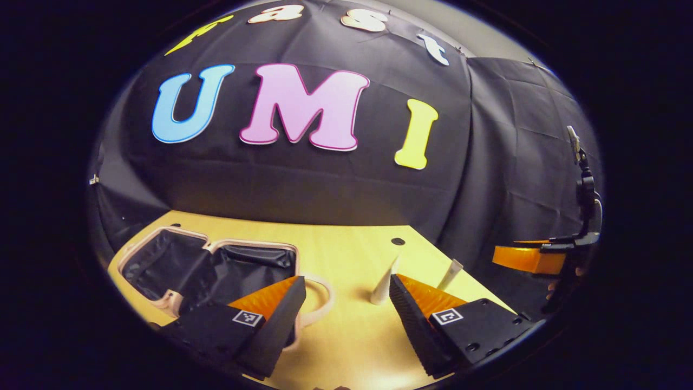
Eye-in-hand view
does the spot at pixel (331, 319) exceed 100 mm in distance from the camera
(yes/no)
yes
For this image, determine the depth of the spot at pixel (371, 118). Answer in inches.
That's 20.1 in.
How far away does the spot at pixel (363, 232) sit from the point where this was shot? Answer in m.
The depth is 0.671 m.
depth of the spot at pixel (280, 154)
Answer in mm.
Depth: 487 mm.
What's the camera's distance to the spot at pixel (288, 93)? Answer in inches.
That's 15.9 in.
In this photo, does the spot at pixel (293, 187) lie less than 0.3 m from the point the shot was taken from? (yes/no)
no
